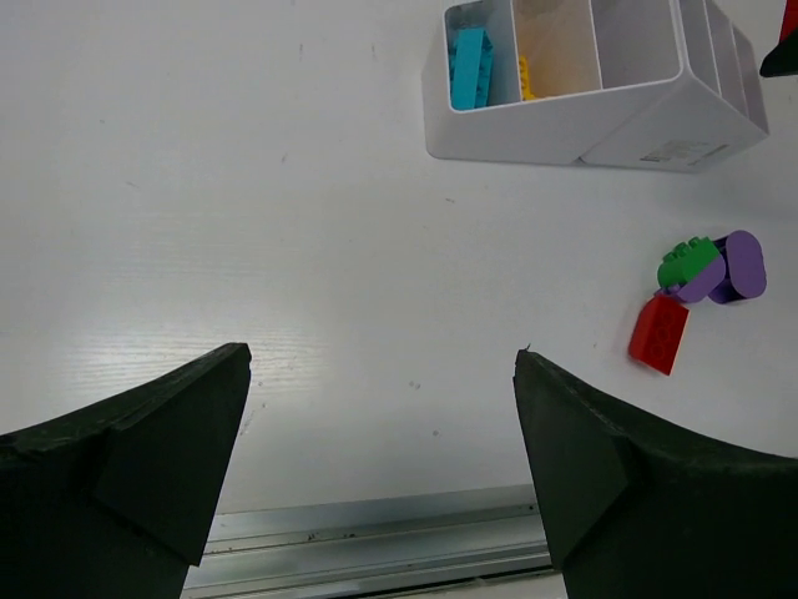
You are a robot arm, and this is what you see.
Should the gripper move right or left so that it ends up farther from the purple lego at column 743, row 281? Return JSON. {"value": "left"}
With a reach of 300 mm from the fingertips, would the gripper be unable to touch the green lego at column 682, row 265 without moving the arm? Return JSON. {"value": true}
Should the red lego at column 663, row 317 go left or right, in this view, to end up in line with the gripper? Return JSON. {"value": "left"}
